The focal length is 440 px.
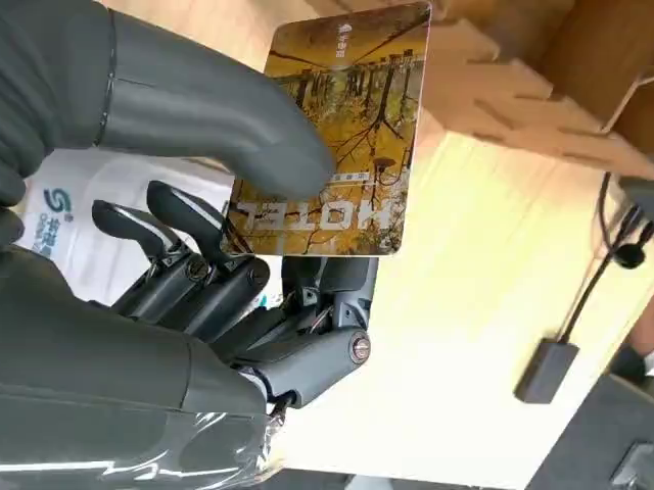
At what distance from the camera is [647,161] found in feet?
0.579

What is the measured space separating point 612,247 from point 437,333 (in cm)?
20.7

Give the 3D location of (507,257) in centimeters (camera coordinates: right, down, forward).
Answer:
(15.0, 1.1, 36.8)

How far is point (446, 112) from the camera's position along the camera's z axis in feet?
0.821

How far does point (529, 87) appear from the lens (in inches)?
6.70

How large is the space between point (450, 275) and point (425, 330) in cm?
4.9

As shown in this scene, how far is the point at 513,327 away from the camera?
0.409 meters

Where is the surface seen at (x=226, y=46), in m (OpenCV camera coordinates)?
(-0.049, -0.096, 0.213)

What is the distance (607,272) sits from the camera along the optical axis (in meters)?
0.445

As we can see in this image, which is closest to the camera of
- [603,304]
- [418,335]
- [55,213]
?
[55,213]

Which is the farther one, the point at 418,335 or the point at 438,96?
the point at 418,335

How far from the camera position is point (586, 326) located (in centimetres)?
46.3

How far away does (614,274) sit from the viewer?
453 mm

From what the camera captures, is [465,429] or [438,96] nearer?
[438,96]

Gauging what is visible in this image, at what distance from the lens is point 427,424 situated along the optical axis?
15.81 inches

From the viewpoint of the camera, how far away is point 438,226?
0.313m

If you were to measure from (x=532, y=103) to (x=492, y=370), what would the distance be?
0.305 meters

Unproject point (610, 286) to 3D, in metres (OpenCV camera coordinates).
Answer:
(0.297, 0.043, 0.458)

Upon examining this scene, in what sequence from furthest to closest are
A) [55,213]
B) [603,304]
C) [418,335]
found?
1. [603,304]
2. [418,335]
3. [55,213]

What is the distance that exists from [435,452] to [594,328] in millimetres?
219

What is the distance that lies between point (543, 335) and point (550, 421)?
0.139m

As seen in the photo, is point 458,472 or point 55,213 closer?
point 55,213

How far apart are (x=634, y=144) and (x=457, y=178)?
0.125 metres
